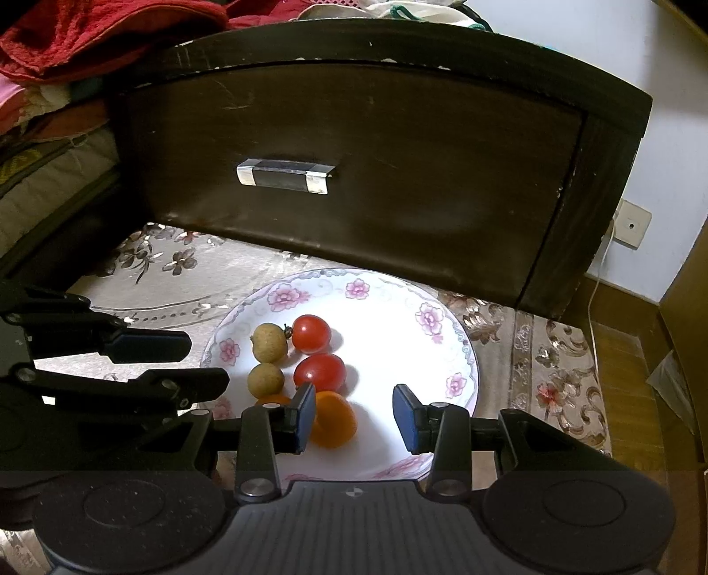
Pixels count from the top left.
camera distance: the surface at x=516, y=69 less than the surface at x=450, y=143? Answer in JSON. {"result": true}
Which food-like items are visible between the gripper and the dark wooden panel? Red tomato-like fruits, tan round fruits and orange fruits
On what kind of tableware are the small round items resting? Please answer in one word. Plate
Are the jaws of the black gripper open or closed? The jaws of the gripper are open.
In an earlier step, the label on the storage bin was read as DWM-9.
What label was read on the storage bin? The label on the storage bin was read as DWM-9.
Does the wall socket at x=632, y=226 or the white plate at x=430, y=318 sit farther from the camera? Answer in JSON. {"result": "wall socket"}
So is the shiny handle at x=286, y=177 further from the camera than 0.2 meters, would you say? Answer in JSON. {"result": true}
